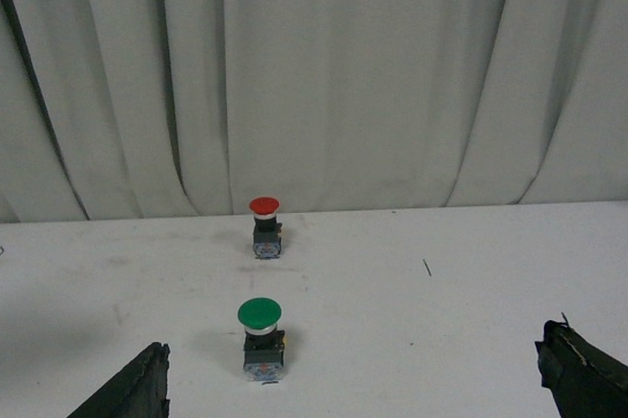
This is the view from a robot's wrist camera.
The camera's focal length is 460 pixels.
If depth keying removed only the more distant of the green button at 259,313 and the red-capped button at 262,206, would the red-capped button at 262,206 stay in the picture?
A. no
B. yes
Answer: A. no
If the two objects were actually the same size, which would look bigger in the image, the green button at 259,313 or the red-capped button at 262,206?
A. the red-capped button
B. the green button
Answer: B. the green button
